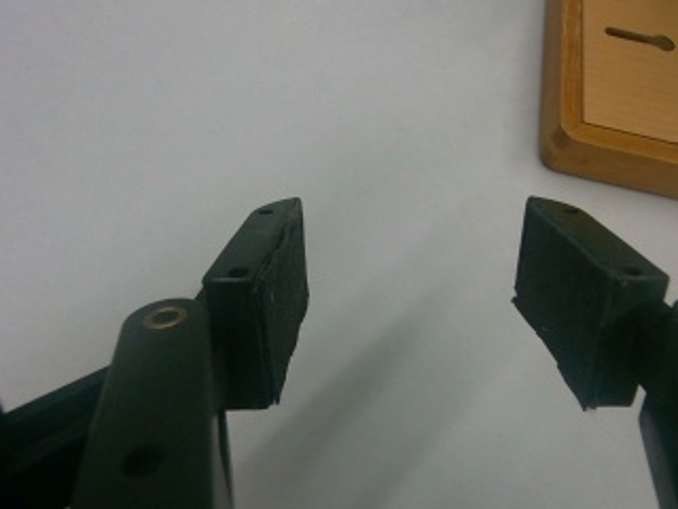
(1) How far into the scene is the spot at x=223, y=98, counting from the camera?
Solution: 18.9 cm
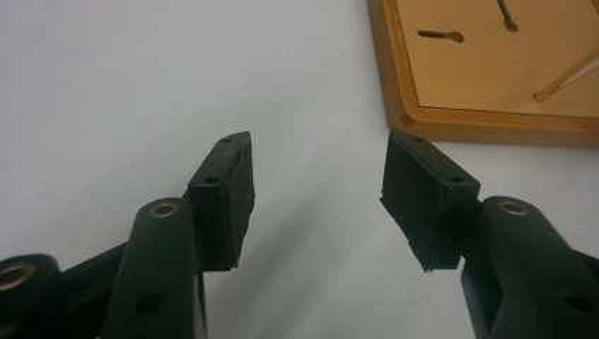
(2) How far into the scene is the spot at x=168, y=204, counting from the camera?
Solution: 7.7 cm
